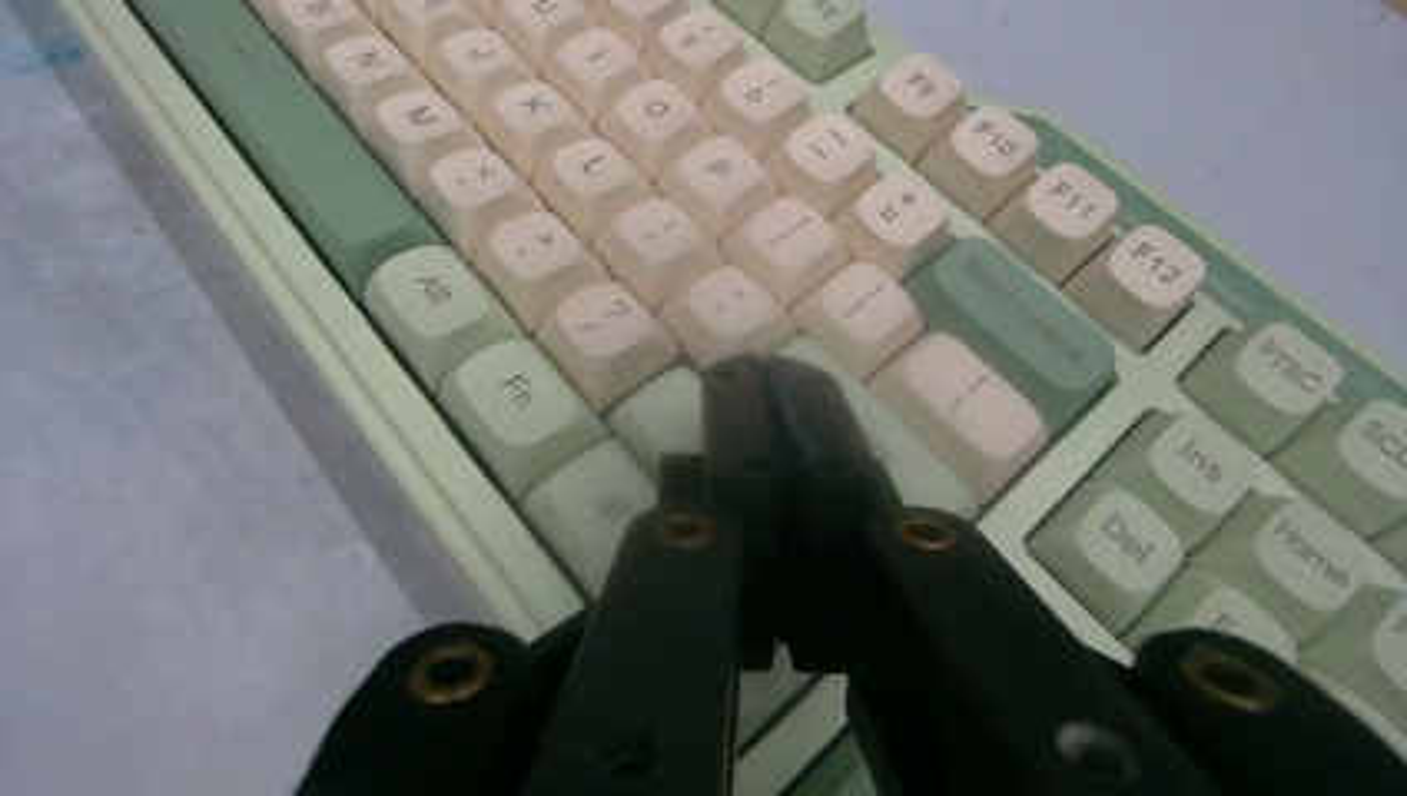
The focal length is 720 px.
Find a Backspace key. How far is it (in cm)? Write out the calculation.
Pixel: (1013, 323)
Edges: (936, 260), (1096, 399)
Size in pixels = √((1096 - 936)² + (399 - 260)²) = 212 px
Real size ≈ 3.6 cm
Depth = focal length × real size / size in pixels = 720 × 3.6 / 212 = 12.2 cm
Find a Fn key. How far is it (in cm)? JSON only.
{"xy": [516, 402], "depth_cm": 10.9}
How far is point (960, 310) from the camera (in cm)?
12.4
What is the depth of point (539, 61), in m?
0.150
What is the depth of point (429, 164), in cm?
13.0
